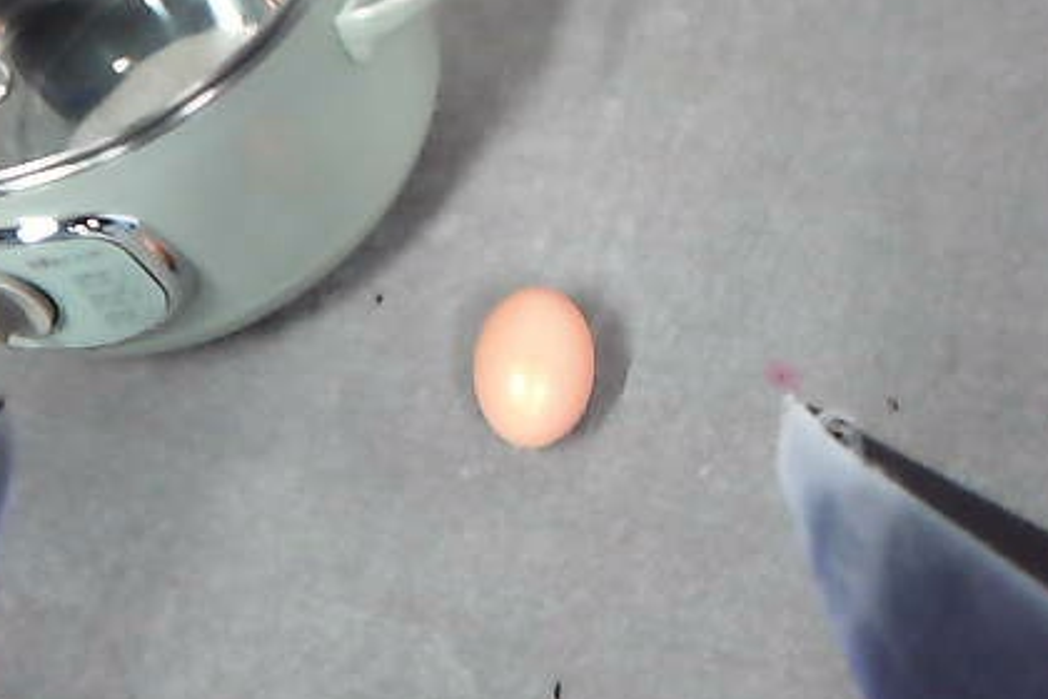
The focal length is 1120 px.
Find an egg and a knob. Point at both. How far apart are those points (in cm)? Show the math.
Egg: at (535, 345), depth ≈ 38.8 cm
Knob: at (1, 308), depth ≈ 38.8 cm
Gap in the image plane ≈ 18.4 cm
Depth gap = 38.8 - 38.8 = 0.0 cm
Distance = √(gap in the image plane² + depth gap²) = √(18.4² + 0.0²) = 18.4 cm
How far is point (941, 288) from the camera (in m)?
0.400
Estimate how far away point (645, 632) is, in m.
0.363
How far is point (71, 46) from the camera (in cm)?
50.2
